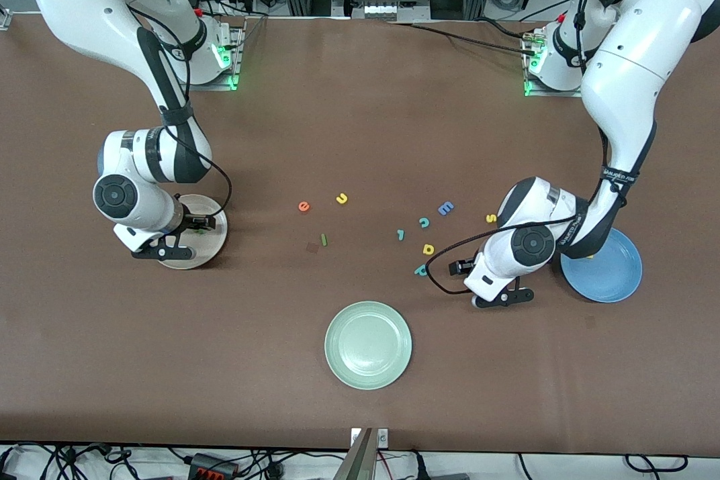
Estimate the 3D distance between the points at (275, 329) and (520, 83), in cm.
96.6
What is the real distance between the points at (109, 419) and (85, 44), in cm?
78.1
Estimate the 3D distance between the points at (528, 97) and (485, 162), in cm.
24.7
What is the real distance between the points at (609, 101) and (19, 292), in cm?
133.1
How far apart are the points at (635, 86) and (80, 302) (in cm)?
123.3
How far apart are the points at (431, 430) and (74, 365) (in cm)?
83.2
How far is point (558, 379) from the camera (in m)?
0.99
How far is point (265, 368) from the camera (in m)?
1.01
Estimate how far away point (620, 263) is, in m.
1.09
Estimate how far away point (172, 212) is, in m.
0.84
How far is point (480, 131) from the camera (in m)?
1.22
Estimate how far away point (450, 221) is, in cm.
113.7
